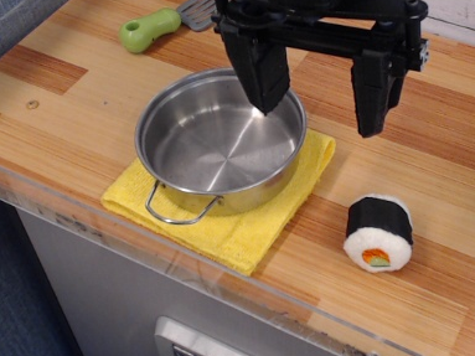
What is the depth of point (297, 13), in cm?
30.6
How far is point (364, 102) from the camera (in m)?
0.322
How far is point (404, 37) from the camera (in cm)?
30.4
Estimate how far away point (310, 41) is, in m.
0.326
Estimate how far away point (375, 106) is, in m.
0.320
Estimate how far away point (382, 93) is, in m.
0.313
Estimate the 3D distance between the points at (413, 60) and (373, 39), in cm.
1.8
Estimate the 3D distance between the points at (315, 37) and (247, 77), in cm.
4.2
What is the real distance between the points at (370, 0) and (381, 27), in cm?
1.2
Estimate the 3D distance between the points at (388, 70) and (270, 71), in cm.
6.9
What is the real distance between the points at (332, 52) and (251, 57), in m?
0.038
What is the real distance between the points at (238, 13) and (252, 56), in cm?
2.0
